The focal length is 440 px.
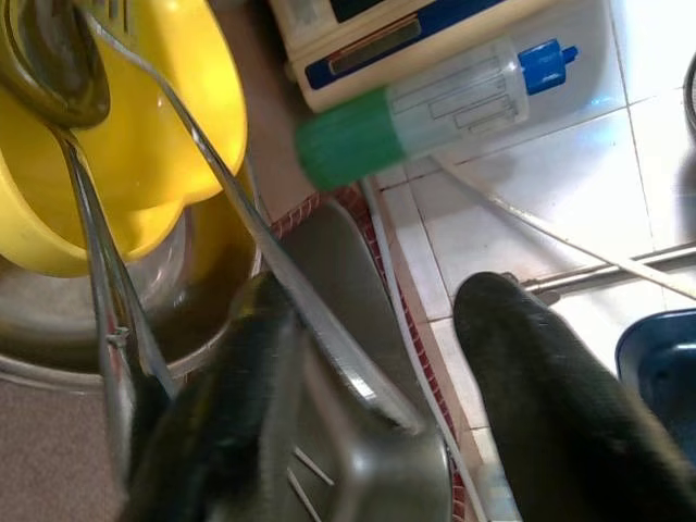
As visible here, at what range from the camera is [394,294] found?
480mm

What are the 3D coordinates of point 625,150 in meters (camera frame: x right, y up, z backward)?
(0.288, 0.117, -0.451)

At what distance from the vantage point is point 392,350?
50.8cm

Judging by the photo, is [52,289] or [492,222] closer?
[52,289]

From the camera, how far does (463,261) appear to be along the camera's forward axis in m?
0.539

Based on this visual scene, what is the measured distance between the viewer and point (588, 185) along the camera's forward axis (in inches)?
18.53

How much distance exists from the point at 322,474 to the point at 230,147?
482 millimetres

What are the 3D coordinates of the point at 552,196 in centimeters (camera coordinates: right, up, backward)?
(22.6, 7.3, -48.3)

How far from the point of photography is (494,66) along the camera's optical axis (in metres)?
0.284

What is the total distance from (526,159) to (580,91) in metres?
0.081

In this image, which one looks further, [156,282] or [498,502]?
[498,502]

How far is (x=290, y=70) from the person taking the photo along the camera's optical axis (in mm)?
336

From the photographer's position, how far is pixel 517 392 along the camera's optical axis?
2.80 inches

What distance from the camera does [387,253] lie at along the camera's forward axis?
1.536ft

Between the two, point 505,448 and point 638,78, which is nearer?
point 505,448

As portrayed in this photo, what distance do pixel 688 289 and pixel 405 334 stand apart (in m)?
0.268

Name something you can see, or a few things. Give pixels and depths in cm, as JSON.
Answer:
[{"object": "yellow bowl", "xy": [143, 143], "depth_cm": 15.8}]

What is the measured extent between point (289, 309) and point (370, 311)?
415 mm
